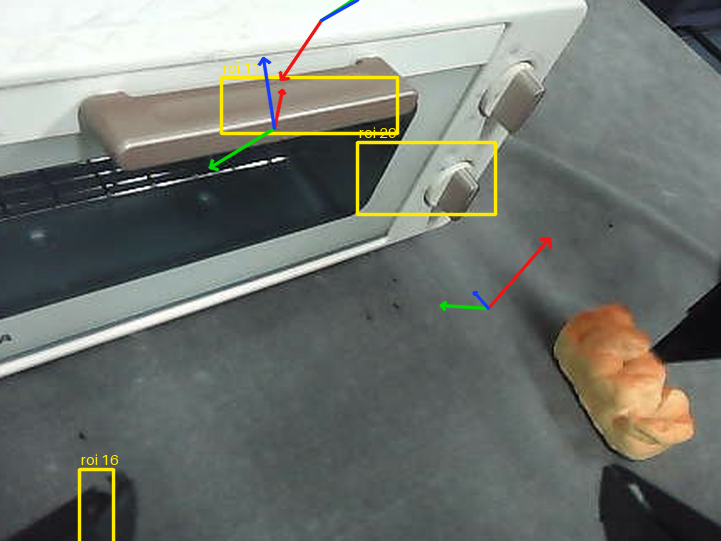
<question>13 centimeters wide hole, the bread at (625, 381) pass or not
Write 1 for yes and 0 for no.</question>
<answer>1</answer>
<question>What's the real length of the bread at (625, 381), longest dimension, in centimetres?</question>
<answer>10.6 centimeters</answer>
